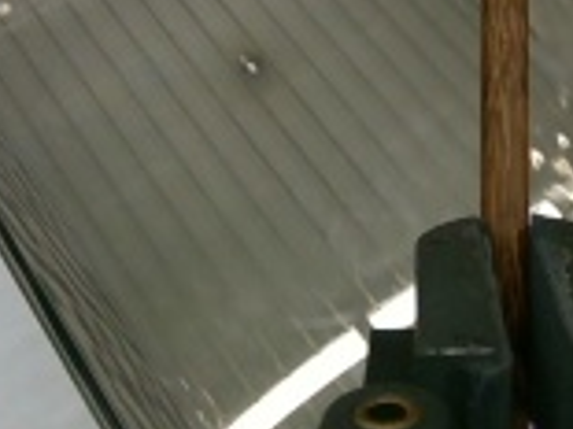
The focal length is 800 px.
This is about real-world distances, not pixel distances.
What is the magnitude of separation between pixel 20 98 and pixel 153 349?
9.7 cm

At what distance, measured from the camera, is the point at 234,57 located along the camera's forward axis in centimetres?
26.6

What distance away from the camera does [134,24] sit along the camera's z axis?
278 millimetres

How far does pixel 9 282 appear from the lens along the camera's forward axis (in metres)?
0.25

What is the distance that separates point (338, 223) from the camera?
0.775ft

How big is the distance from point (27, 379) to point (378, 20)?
0.15m

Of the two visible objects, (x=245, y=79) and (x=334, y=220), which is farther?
(x=245, y=79)

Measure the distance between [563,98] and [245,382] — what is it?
12.9cm

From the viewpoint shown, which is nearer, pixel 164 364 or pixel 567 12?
pixel 164 364

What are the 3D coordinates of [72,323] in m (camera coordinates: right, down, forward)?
(-0.057, 0.030, 0.233)

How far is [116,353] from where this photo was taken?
0.23m

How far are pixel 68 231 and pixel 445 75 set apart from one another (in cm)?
12.3

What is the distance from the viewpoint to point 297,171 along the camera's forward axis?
24.5 cm

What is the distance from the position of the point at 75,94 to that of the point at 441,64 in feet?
0.38

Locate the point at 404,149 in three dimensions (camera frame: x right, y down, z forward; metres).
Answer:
(0.037, -0.020, 0.243)

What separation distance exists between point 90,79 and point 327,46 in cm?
7.6

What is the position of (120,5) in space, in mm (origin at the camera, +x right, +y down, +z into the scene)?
(-54, -70, 283)

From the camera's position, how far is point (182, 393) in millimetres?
223

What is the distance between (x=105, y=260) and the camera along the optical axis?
243 millimetres

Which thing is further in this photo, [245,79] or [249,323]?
[245,79]

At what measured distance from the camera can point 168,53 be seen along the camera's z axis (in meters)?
0.27
